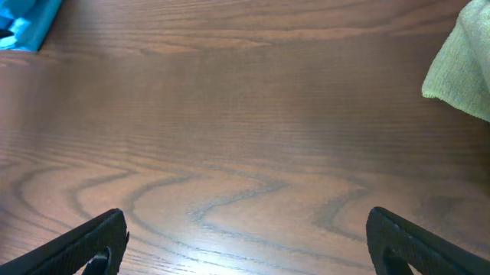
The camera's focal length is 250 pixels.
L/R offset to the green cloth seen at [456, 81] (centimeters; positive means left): -20.6
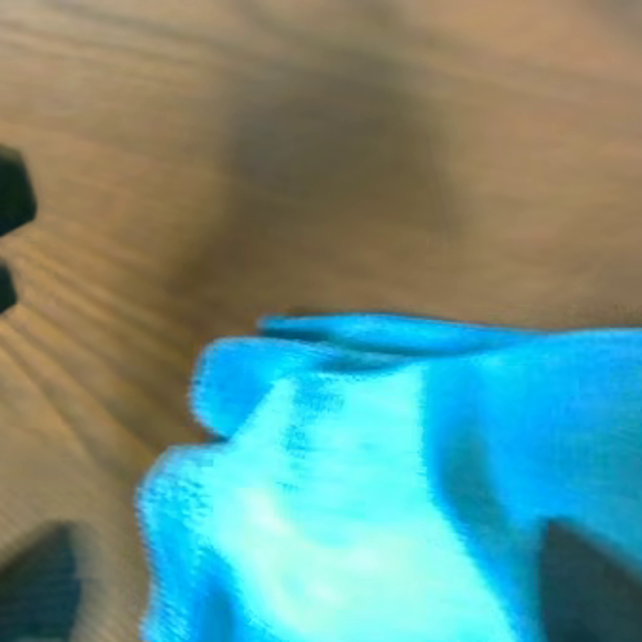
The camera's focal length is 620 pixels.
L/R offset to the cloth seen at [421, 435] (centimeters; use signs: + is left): -3.3
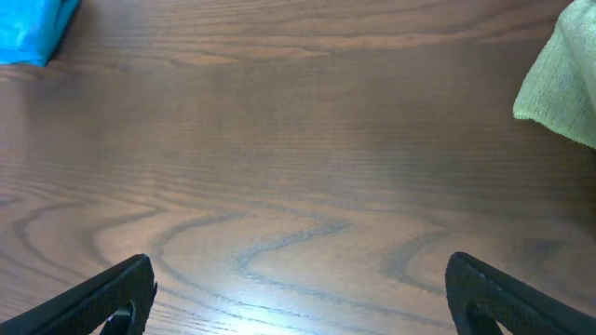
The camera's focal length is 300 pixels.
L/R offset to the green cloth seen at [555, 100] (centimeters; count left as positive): -20.6
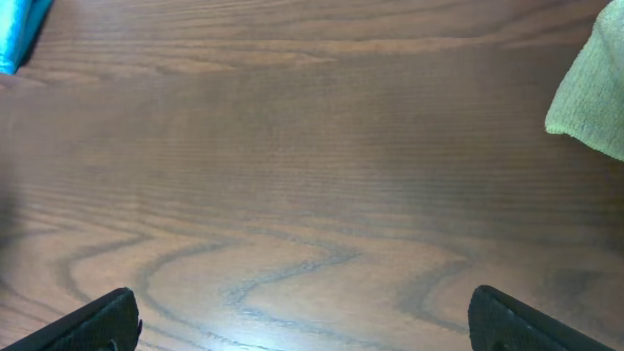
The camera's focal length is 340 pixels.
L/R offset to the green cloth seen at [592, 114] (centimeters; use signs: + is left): -20.5
